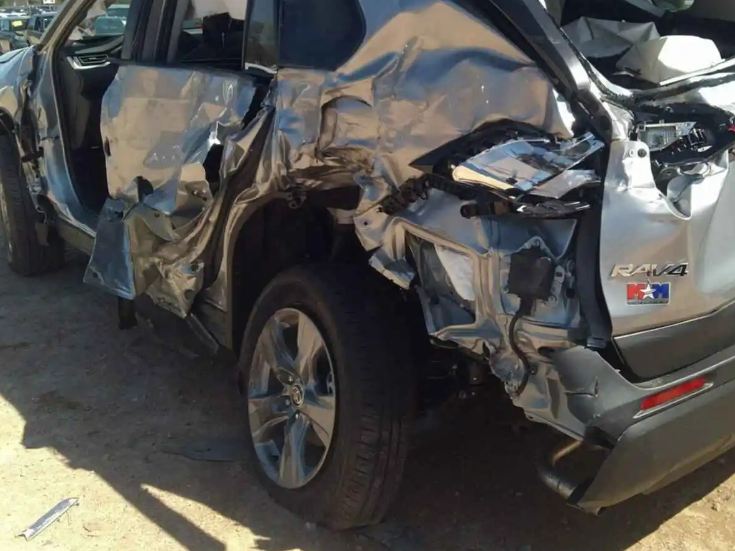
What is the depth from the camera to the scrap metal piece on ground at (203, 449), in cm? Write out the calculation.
Edges: (160, 449), (246, 449)
Actual size across the view ≈ 35.3 cm
Size in pixels = 246 - 160 = 86 px
Focal length ≈ 830 px
Depth = focal length × actual size / size in pixels = 830 × 35.3 / 86 = 340.7 cm
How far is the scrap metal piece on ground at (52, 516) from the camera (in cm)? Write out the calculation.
Edges: (23, 539), (75, 497)
Actual size across the view ≈ 23.7 cm
Size in pixels = √((75 - 23)² + (539 - 497)²) = 67 px
Depth = focal length × actual size / size in pixels = 830 × 23.7 / 67 = 293.6 cm
